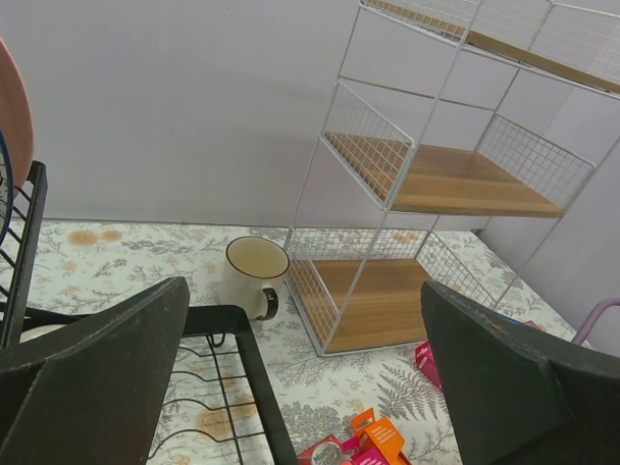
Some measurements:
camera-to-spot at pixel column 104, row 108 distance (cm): 57.5
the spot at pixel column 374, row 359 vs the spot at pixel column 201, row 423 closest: spot at pixel column 201, row 423
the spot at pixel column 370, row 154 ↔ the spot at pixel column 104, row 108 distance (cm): 38.7
